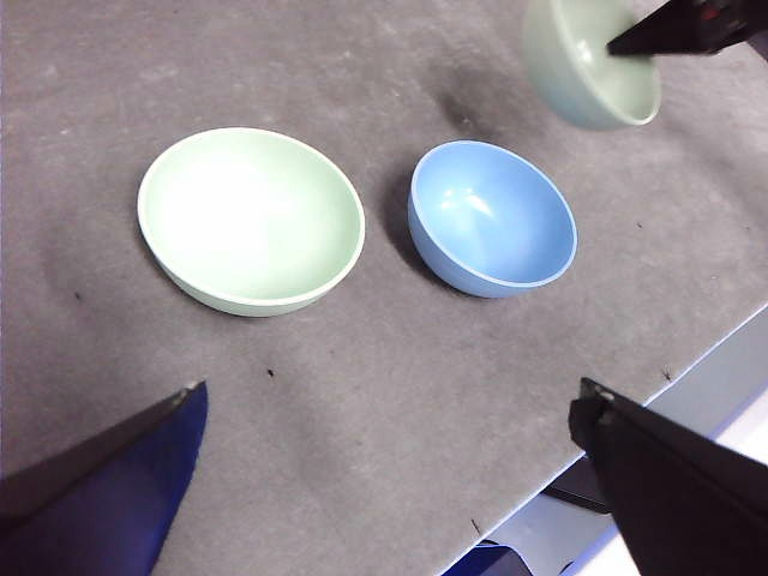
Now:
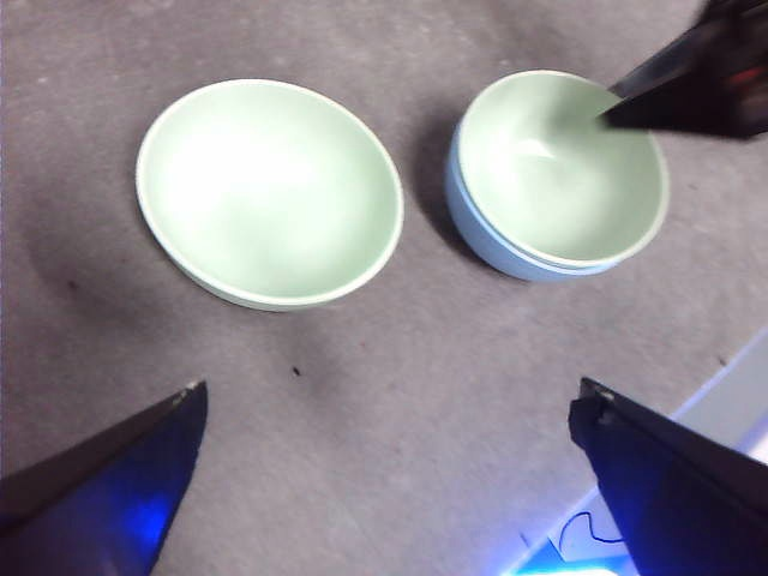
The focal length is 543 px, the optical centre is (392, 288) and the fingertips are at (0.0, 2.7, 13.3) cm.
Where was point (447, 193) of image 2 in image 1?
[409, 225]
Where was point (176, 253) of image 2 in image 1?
[170, 264]
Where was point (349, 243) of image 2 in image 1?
[321, 258]
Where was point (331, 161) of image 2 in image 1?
[308, 195]
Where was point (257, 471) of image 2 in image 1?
[231, 456]
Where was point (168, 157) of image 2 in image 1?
[166, 190]
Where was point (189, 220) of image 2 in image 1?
[181, 242]
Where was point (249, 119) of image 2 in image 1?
[236, 160]
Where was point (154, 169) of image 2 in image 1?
[152, 198]
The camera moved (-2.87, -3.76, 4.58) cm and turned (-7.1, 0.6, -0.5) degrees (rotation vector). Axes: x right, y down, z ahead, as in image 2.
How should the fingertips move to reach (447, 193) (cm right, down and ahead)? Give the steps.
Match in image 1: (409, 225)
Lens distortion: small
Corrected for the turn = (409, 225) rotated by (7.1, -0.6, 0.5) degrees = (404, 156)
Shift in x = 404 − 447 = -43 px
Pixels from centre = 404 − 392 = 12 px
Depth = (focal length × move right − pixels from centre × move ahead) ÷ shift = (543 × (-2.87) − 12 × 4.58) ÷ (-43) = (-1558.41 − 54.96) ÷ (-43) = -1613.37 ÷ (-43) = 37.5 cm
Right of the camera = (x − centre x) × depth ÷ focal length = (447 − 392) × 37.5 ÷ 543 = 3.8 cm
Down from the camera = (y − centre y) × depth ÷ focal length = (193 − 288) × 37.5 ÷ 543 = -6.6 cm
From the fingertips = (right, down, depth) − fingertips = (3.8, -6.6, 37.5) − (0.0, 2.7, 13.3) = (3.8, -9.3, 24.2) cm
Between the fingers? no
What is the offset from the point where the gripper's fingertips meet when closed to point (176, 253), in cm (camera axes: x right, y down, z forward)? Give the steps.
Match in image 1: (170, 264)
Lens distortion: small
Corrected for the turn = (170, 264) rotated by (7.1, -0.6, 0.5) degrees = (161, 194)
Shift in y = 194 − 253 = -59 px
Pixels from centre = 194 − 288 = -94 px
Depth = (focal length × move down − pixels from centre × move ahead) ÷ shift = (543 × (-3.76) − (-94) × 4.58) ÷ (-59) = (-2041.68 − (-430.52)) ÷ (-59) = -1611.16 ÷ (-59) = 27.3 cm
Right of the camera = (x − centre x) × depth ÷ focal length = (176 − 392) × 27.3 ÷ 543 = -10.9 cm
Down from the camera = (y − centre y) × depth ÷ focal length = (253 − 288) × 27.3 ÷ 543 = -1.8 cm
From the fingertips = (right, down, depth) − fingertips = (-10.9, -1.8, 27.3) − (0.0, 2.7, 13.3) = (-10.9, -4.5, 14.0) cm
Between the fingers? no
